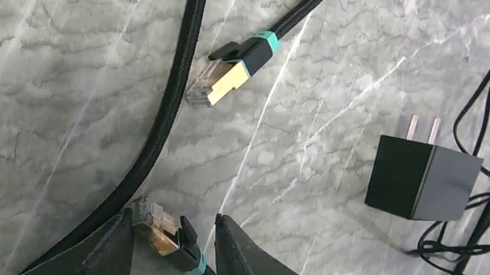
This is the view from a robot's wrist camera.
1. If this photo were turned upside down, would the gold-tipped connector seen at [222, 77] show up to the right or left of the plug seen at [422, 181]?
Right.
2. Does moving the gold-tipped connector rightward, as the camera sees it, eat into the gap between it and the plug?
Yes.
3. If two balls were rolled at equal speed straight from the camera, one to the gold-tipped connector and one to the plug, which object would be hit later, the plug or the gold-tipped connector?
The plug.
